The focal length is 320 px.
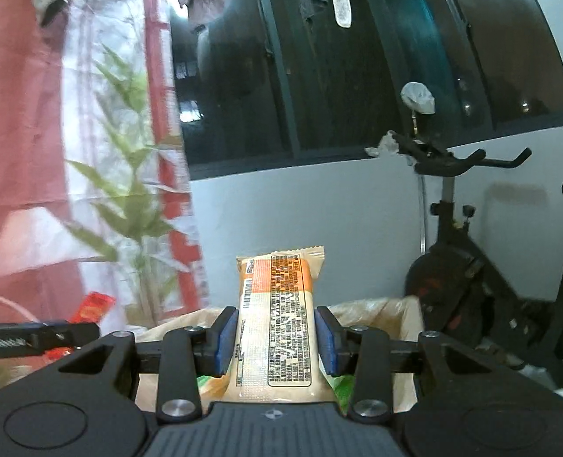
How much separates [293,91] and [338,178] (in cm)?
49.5

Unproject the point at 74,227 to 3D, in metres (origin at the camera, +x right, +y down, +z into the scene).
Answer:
(-0.442, -0.004, 0.602)

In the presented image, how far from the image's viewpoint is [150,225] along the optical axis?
0.791m

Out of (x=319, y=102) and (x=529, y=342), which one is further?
(x=319, y=102)

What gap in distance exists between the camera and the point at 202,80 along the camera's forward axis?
1.372 m

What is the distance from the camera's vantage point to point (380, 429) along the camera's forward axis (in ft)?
0.163

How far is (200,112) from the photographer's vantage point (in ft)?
4.515

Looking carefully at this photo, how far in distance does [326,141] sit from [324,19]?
0.770 m

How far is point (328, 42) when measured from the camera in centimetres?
161.3

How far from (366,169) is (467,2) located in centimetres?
105.2

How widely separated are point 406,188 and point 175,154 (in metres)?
1.176

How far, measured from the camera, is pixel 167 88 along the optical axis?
0.877m

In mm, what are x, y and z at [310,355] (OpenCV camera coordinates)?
(10, 41, 100)

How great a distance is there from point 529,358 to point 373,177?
1068 mm

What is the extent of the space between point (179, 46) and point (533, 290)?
74.45 inches

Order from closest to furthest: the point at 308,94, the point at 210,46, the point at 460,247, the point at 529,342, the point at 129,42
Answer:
the point at 129,42 < the point at 529,342 < the point at 460,247 < the point at 210,46 < the point at 308,94

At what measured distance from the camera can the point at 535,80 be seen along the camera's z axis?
940 mm

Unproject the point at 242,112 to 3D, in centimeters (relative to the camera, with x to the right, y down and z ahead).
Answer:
(-18.1, -53.9, 145.0)

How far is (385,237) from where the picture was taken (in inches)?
60.27

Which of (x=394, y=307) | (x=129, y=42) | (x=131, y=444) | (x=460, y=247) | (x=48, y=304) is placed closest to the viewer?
(x=131, y=444)

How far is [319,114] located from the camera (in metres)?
1.576

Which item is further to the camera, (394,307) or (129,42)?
(129,42)

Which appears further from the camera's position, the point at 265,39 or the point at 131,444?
the point at 265,39
